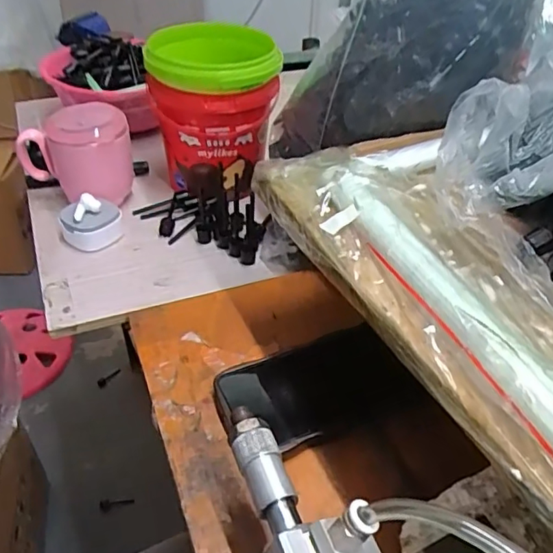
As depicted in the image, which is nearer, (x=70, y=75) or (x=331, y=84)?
(x=331, y=84)

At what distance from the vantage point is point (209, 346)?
0.442 metres

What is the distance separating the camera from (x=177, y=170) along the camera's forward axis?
59.2 cm

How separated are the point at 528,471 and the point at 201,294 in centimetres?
33.2

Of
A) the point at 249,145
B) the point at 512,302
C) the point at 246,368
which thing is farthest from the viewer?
the point at 249,145

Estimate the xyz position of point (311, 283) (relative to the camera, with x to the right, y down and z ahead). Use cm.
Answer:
(3.2, 0.7, 50.0)

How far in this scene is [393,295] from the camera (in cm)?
29.1

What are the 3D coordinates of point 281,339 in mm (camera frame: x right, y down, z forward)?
(4, 51, 448)

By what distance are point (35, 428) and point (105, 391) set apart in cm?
16.4

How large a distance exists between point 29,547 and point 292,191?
0.862 meters

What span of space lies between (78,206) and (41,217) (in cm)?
7.3

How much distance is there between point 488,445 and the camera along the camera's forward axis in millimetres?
229

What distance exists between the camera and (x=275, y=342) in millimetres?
446

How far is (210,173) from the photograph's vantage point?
578 millimetres

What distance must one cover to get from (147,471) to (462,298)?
100.1cm

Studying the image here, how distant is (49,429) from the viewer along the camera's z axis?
1216 millimetres

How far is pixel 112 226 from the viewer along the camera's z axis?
54.0cm

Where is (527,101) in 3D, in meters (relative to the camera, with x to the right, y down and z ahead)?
(0.143, -0.100, 0.314)

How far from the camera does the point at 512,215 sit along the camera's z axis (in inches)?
13.77

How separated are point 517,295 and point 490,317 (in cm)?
4.3

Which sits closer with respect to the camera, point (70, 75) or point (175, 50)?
point (175, 50)

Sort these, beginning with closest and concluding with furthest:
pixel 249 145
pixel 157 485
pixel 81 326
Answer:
pixel 81 326 → pixel 249 145 → pixel 157 485

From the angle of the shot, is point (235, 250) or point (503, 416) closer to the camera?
point (503, 416)
